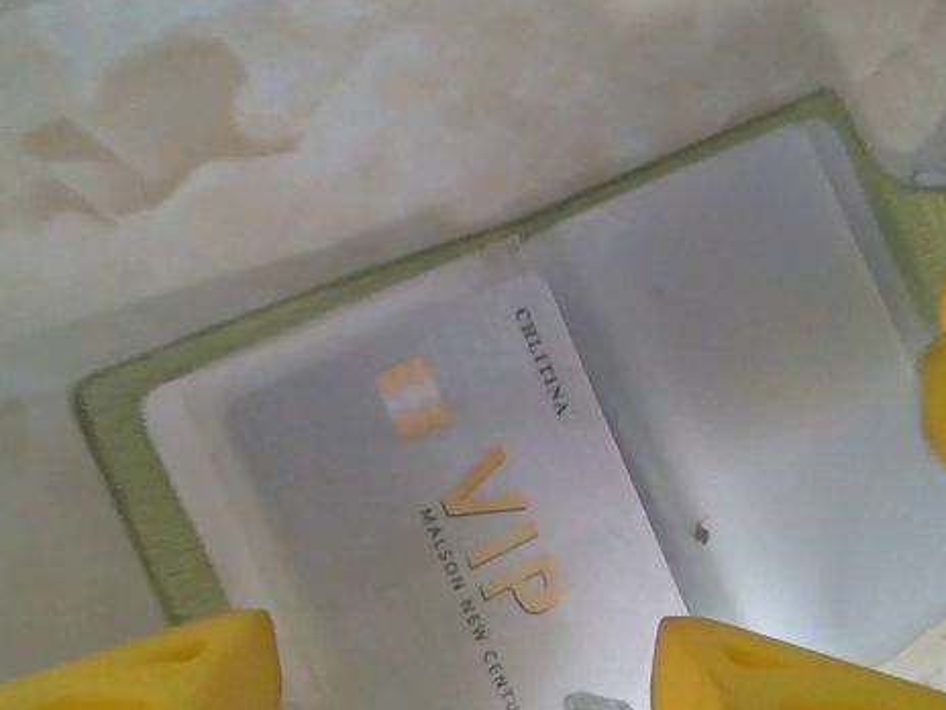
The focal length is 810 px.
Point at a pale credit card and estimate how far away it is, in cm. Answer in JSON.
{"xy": [439, 476], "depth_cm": 12.5}
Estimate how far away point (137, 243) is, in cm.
13.9
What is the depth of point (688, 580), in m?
0.14
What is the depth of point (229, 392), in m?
0.12
